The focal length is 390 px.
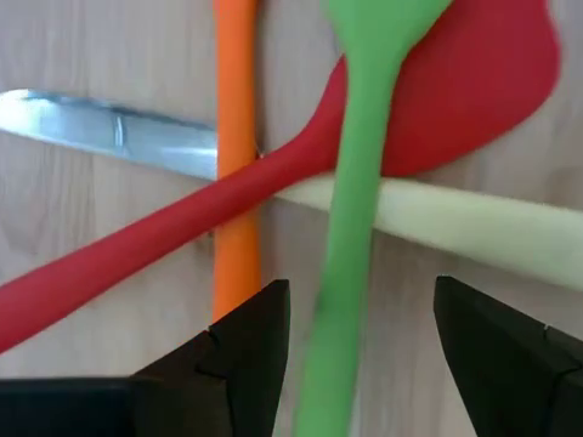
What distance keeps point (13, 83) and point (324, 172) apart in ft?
0.366

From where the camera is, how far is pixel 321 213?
11.9 cm

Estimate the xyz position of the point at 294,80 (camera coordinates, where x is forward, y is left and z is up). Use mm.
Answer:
(114, -1, 40)

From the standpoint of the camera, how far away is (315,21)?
0.359 feet

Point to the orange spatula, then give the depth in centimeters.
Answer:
(237, 253), 11.5 centimeters

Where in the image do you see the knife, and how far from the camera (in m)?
(101, 128), 0.133 m

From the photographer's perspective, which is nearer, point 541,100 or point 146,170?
point 541,100

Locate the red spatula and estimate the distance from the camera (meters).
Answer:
[418,109], 0.103 meters

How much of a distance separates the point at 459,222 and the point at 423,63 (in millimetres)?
43

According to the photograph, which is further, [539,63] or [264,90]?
[264,90]

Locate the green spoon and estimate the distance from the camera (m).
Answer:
(349, 208), 0.102 m

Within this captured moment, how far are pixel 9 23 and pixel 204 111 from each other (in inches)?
2.88

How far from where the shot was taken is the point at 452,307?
0.090 metres

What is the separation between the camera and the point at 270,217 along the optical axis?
12.3 cm

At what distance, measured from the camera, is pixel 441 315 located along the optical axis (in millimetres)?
97

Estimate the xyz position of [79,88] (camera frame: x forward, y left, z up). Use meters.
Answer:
(0.133, 0.069, 0.042)

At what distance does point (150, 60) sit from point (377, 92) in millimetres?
73

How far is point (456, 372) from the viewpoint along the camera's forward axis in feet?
0.294

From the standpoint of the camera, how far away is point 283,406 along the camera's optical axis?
134mm

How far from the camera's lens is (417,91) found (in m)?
0.103

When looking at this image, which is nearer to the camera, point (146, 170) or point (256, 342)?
point (256, 342)
